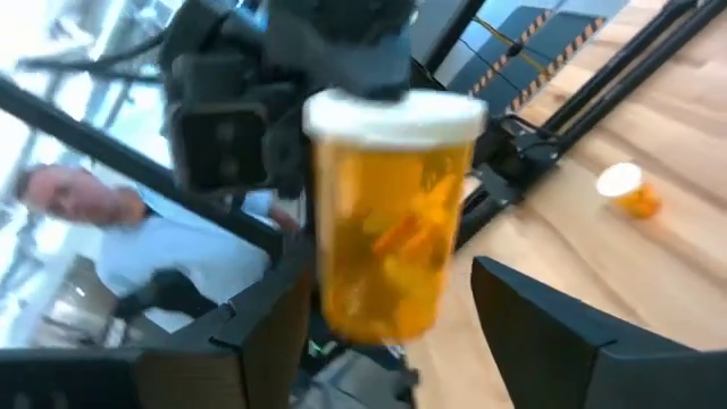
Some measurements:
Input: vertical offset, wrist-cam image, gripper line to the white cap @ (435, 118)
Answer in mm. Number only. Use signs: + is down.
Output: -46
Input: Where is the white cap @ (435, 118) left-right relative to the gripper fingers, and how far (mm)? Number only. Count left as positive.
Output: -6
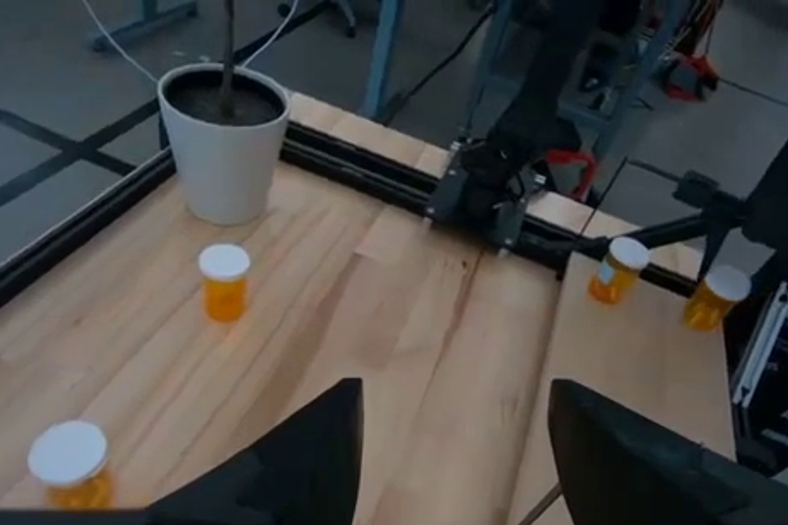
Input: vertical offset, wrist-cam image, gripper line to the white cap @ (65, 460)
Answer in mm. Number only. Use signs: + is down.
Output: +160
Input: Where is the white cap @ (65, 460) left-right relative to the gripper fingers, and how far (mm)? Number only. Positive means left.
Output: +240
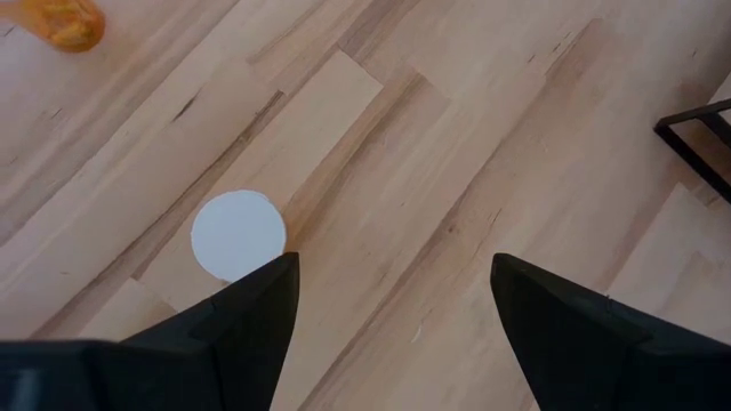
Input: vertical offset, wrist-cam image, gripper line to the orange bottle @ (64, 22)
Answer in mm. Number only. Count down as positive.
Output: -86
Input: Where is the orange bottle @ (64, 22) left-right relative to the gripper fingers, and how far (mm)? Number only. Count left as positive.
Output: +192
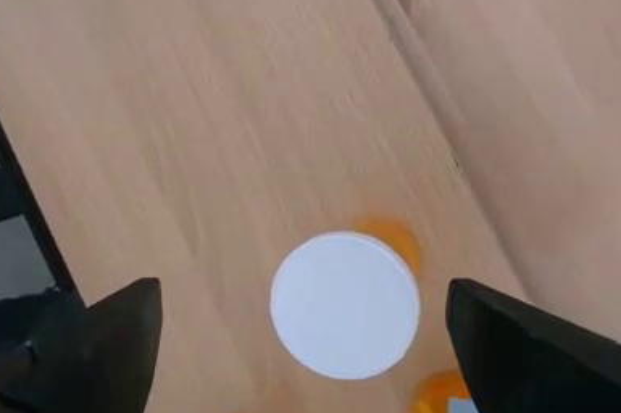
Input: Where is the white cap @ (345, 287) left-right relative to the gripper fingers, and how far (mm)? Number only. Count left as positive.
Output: -15
